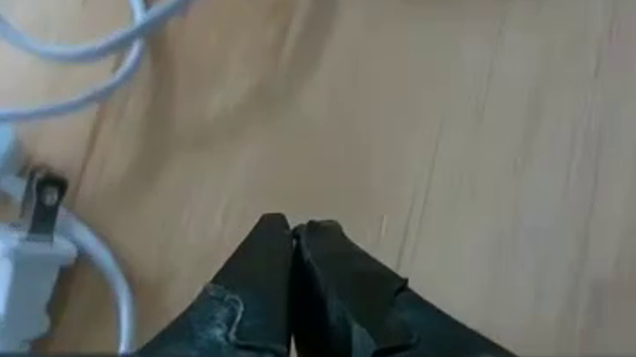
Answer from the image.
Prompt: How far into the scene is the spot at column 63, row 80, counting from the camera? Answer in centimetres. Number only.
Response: 16.2

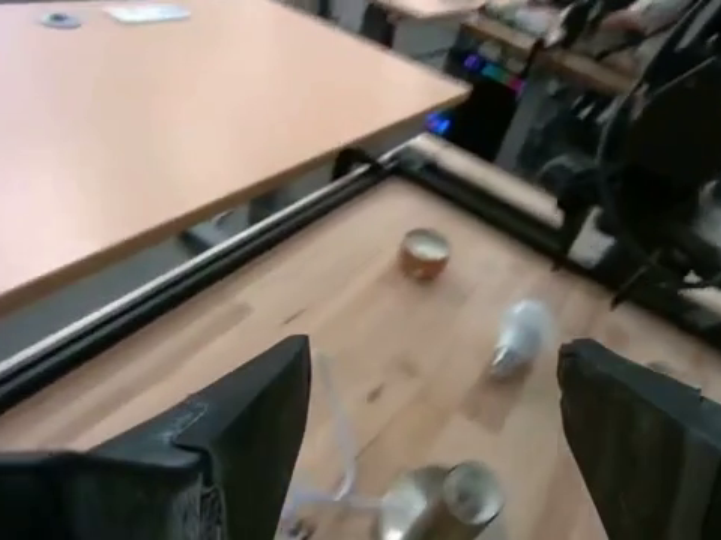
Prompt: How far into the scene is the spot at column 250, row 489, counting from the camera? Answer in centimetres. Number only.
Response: 7.3

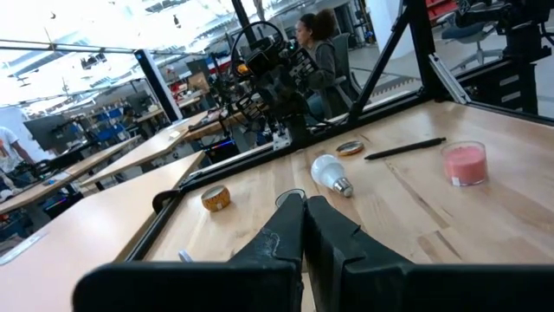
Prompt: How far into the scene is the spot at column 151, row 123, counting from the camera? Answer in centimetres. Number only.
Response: 447.2

